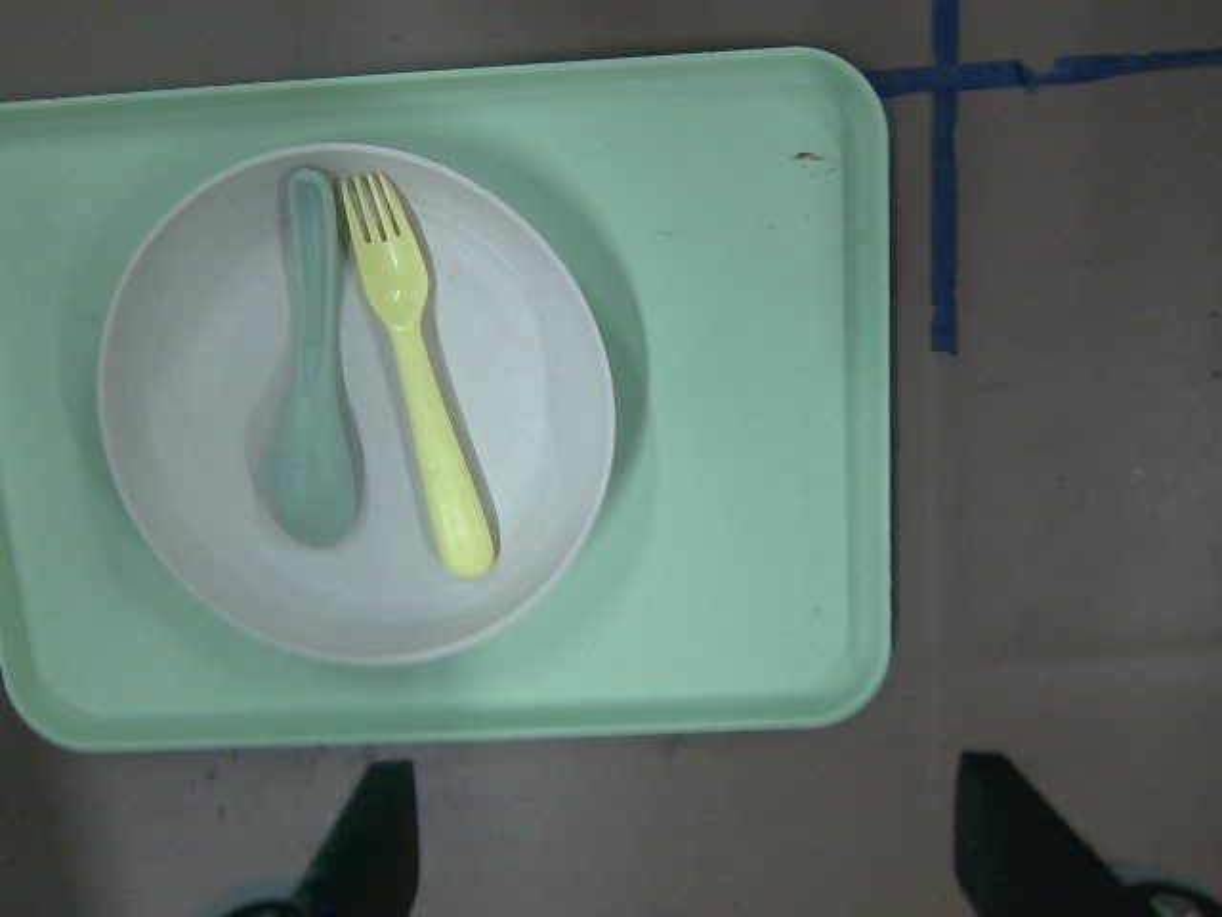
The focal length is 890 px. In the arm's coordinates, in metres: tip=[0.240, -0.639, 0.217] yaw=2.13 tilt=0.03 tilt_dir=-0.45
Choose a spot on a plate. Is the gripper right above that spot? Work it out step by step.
Plate: at (193, 383)
Where the gripper would land: (661, 540)
Error right in the picture ≈ -0.186 m
Error up in the picture ≈ 0.069 m
Picture right, in the arm's axes = (cos(yaw), sin(yaw)) = (cos(2.13), sin(2.13)) = (-0.531, 0.848)
Picture up, in the arm's axes = (-sin(yaw), cos(yaw)) = (-0.848, -0.531)
Move = error right × picture right + error up × picture up = -0.186 × (-0.531, 0.848) + 0.069 × (-0.848, -0.531) = (0.040, -0.194) m
Target = tip + move = (0.240, -0.639) + (0.040, -0.194) = (0.280, -0.833) m
Length of the move = √(0.040² + (-0.194)²) = 0.198 m
Lined up (within 0.02 m)? 0.198 ≥ 0.02, so no
